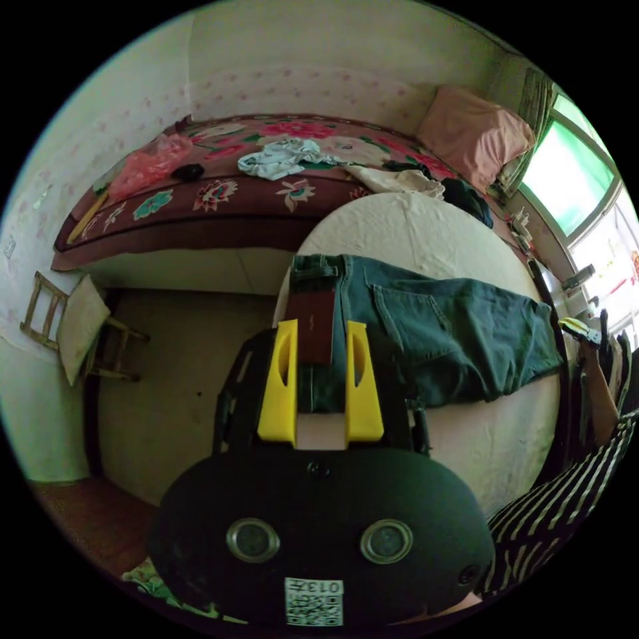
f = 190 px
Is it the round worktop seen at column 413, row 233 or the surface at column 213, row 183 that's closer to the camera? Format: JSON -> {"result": "round worktop seen at column 413, row 233"}
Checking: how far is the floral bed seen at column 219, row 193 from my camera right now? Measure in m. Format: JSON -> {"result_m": 0.558}
